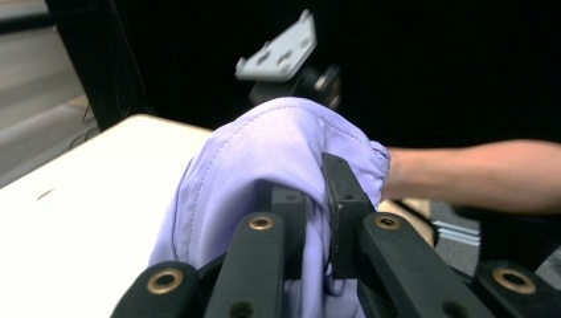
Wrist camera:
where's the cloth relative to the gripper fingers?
The cloth is bunched up between the gripper fingers.
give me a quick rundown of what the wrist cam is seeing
The gripper's dark jaws are in the foreground with a bunched piece of lavender fabric between them. Behind that is a pale tabletop, with a bare arm coming in from the right. The background is mostly black, with a light metal plate on a dark mount near the top.
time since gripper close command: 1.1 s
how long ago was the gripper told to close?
The close command was sent 1.1 s ago.
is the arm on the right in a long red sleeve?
No, the forearm is bare.
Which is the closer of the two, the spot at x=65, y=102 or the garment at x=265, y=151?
The garment at x=265, y=151
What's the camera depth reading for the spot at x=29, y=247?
34.0 centimeters
